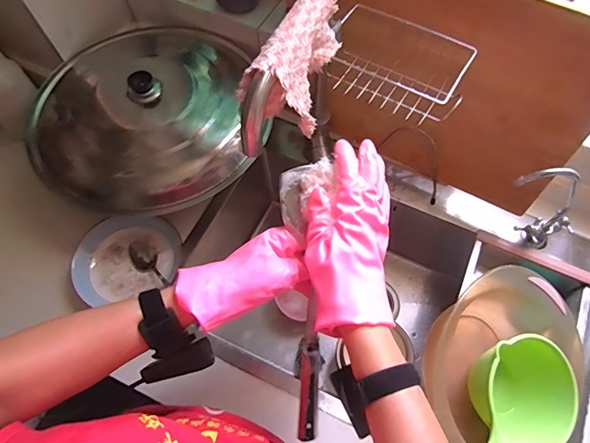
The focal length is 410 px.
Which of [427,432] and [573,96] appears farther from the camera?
[573,96]

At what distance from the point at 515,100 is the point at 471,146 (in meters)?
0.093

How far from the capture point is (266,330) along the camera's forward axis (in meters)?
0.851

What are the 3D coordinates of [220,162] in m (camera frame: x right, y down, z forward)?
(-0.119, -0.096, 0.675)

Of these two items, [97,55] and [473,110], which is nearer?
[473,110]

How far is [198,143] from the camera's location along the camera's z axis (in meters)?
0.663

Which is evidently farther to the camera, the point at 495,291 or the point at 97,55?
the point at 97,55

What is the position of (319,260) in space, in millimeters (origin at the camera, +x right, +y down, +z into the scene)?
(26, 40, 421)

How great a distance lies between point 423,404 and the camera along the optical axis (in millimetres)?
361

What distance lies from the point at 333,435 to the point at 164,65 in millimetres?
660

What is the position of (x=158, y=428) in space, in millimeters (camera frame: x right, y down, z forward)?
(-115, 176, 359)

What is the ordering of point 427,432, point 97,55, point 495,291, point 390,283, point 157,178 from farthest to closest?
point 390,283 > point 97,55 > point 157,178 > point 495,291 > point 427,432

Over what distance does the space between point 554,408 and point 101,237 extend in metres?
0.757

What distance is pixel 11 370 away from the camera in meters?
0.361

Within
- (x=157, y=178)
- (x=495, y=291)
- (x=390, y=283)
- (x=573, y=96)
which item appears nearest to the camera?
(x=573, y=96)

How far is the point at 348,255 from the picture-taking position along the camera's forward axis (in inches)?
16.34

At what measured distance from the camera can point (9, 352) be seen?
36.9 cm

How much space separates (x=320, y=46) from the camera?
1.657 ft

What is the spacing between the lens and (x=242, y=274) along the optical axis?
17.01 inches

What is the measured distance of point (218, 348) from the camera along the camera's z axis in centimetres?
63.6

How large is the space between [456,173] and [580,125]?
7.48 inches

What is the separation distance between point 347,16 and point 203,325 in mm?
431

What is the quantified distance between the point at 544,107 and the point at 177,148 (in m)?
0.539
